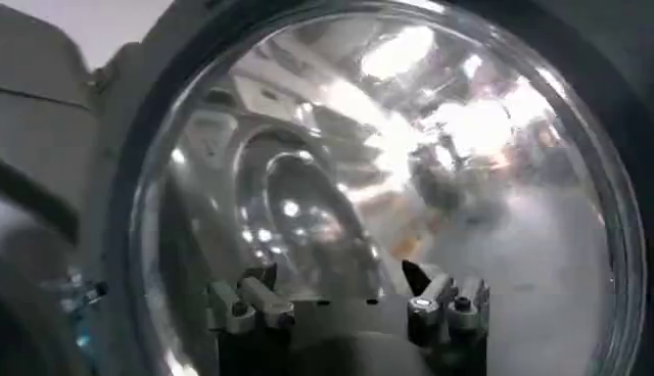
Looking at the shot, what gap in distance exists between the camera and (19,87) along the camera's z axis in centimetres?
40.3

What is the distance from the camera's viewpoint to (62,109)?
434 millimetres

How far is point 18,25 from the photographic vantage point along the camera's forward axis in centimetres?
44.4

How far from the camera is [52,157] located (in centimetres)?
39.4

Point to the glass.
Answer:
(388, 174)

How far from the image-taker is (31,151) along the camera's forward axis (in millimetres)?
377
